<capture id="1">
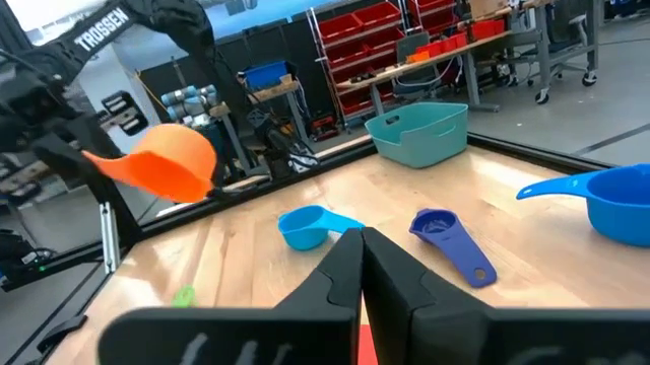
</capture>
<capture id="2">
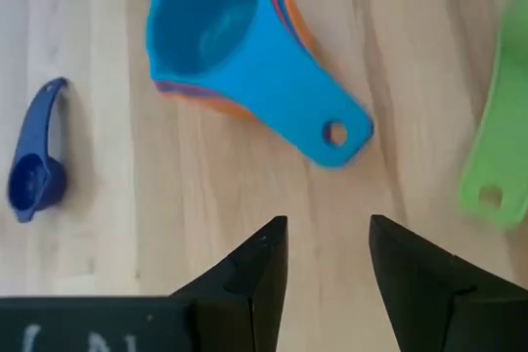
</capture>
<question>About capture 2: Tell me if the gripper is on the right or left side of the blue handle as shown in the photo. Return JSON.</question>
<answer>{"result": "right"}</answer>
